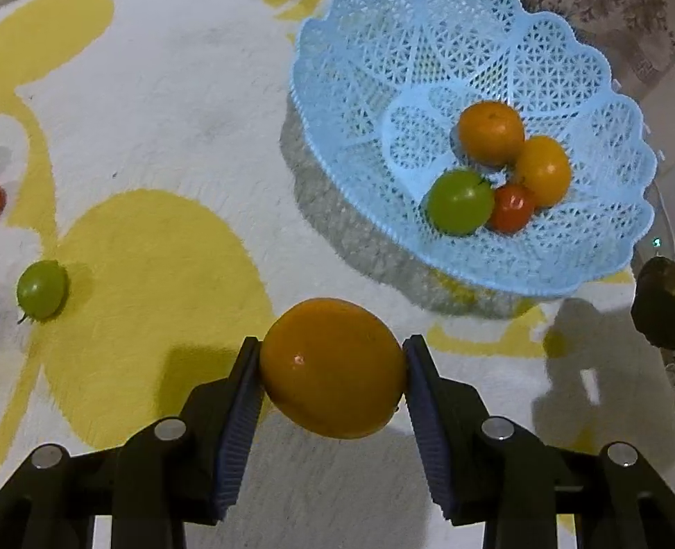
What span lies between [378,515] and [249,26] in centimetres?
31.0

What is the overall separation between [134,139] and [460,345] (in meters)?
0.220

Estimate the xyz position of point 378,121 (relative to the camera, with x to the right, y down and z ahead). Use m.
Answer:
(0.024, -0.090, 0.241)

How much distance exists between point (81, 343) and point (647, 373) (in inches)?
12.81

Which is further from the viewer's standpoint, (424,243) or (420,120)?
(420,120)

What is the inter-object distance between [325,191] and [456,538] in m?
0.193

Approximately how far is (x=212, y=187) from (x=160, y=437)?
173 mm

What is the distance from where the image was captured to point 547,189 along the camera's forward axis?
0.215m

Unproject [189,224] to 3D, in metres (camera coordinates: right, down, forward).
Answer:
(-0.079, -0.026, 0.218)

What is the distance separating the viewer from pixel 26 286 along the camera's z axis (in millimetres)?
179

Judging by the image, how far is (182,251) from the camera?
213 mm

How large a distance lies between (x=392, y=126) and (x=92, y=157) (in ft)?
0.612

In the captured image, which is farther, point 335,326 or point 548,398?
point 548,398

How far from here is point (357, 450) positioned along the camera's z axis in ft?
0.616

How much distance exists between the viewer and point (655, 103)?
2.273 ft

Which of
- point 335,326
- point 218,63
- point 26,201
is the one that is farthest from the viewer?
point 218,63

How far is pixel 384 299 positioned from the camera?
0.687 feet

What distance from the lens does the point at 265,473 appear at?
0.183 meters

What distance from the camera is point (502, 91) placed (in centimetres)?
25.8

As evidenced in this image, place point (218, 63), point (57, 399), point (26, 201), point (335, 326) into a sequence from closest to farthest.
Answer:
1. point (335, 326)
2. point (57, 399)
3. point (26, 201)
4. point (218, 63)

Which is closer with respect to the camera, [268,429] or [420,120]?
[268,429]

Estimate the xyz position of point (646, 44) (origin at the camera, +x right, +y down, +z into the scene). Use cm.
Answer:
(65.3, -46.4, 62.2)

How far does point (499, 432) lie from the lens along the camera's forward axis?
0.253 feet
